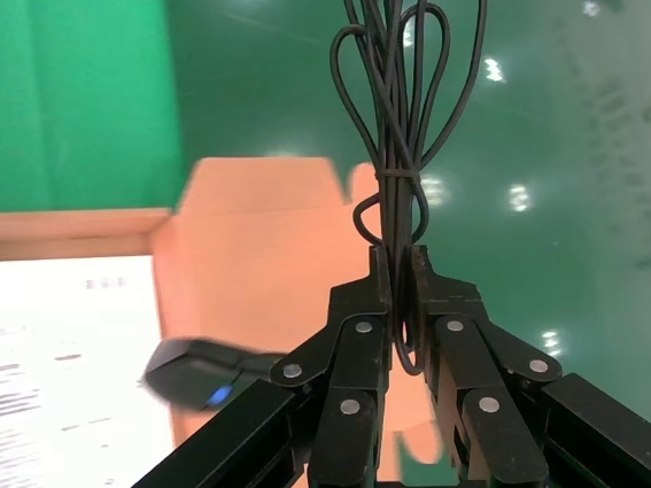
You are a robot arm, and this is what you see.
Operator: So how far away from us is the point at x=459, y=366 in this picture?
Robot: around 97 millimetres
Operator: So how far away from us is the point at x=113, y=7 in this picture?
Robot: around 498 millimetres
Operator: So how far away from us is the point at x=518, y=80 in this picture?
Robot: around 898 millimetres
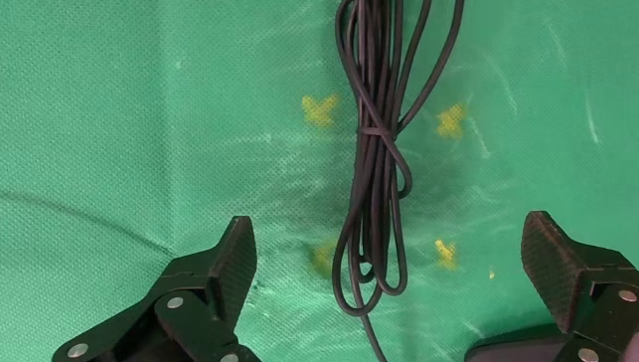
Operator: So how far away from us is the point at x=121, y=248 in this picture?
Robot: around 180 millimetres
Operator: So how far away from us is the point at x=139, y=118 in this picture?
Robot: around 175 millimetres
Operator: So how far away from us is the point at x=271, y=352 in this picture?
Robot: around 193 millimetres
